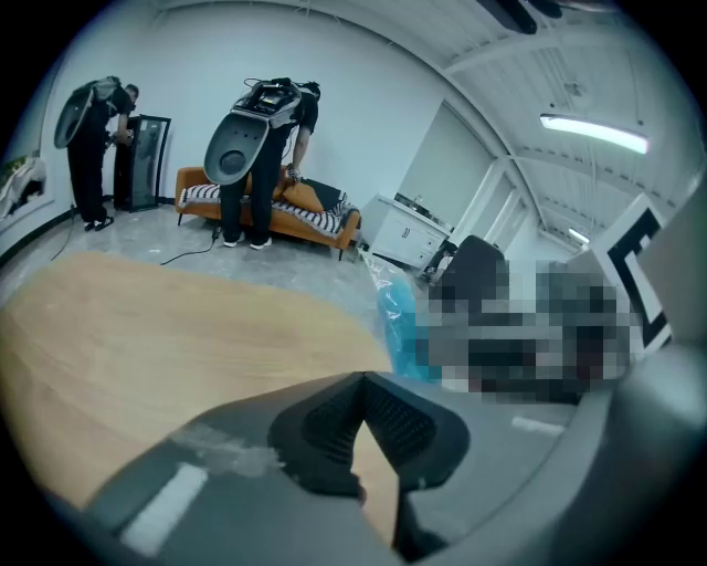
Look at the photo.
From where the camera stands, is the spot at (412, 186) or the spot at (222, 324) closer? Weighing the spot at (412, 186) against the spot at (222, 324) for camera distance, the nearer is the spot at (222, 324).
Please verify whether the lens is less than 5 metres from the spot at (473, 176). (Y/N) Y
How far off is the spot at (285, 375) from whoever took this picture? The picture puts the spot at (285, 375) at a depth of 0.23 metres.
Depth-wise, the spot at (452, 233) or the spot at (367, 147): which comes first? Of the spot at (367, 147) and the spot at (452, 233), the one nearer the lens is the spot at (367, 147).
Distance, the spot at (481, 167) to the spot at (473, 176)? The distance separating the spot at (481, 167) and the spot at (473, 176) is roughly 0.24 metres.
Please report the distance between the lens and the spot at (481, 167). The distance between the lens and the spot at (481, 167) is 2.10 metres.
